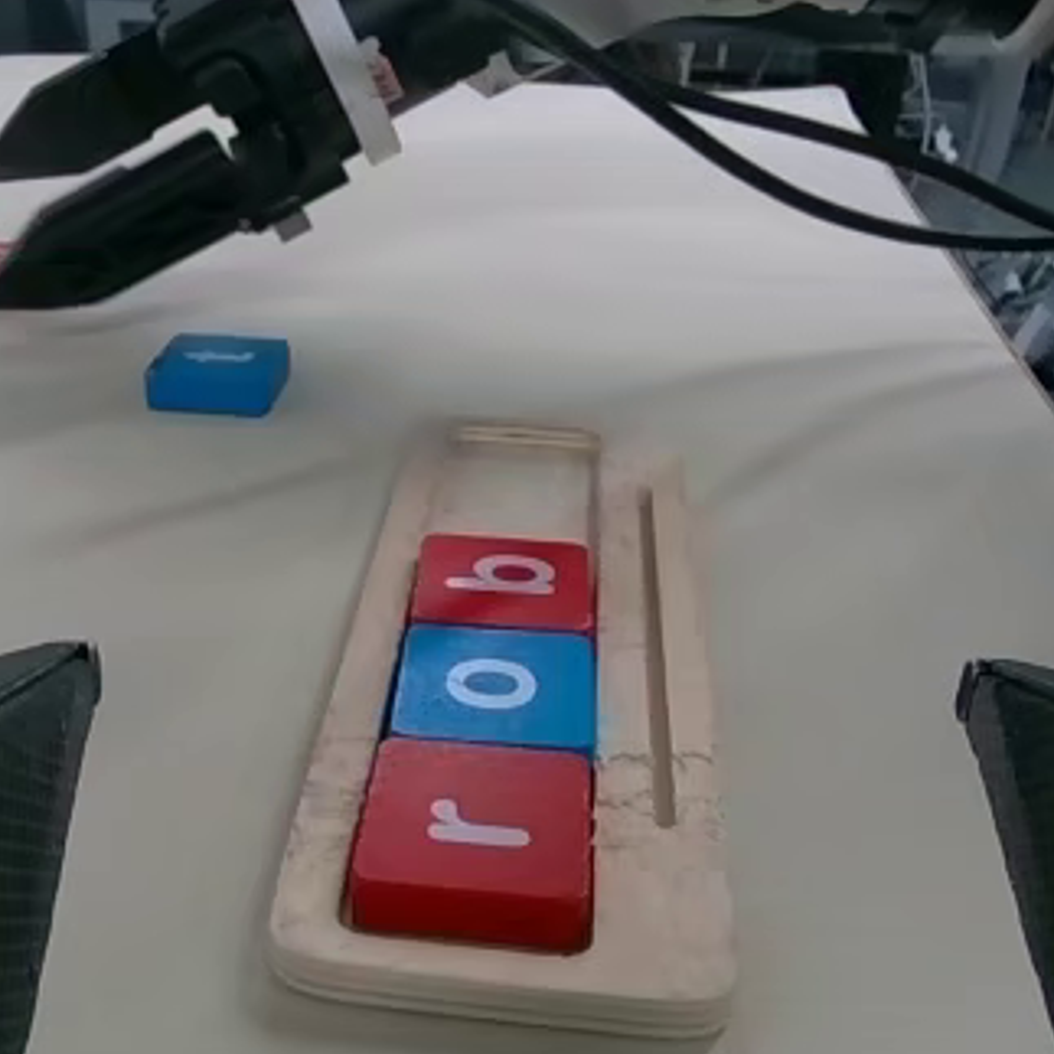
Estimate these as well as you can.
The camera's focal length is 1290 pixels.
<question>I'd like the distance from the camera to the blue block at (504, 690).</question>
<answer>0.191 metres</answer>
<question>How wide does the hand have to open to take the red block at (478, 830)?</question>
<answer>0.029 metres</answer>
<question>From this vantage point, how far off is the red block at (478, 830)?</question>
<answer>0.165 metres</answer>
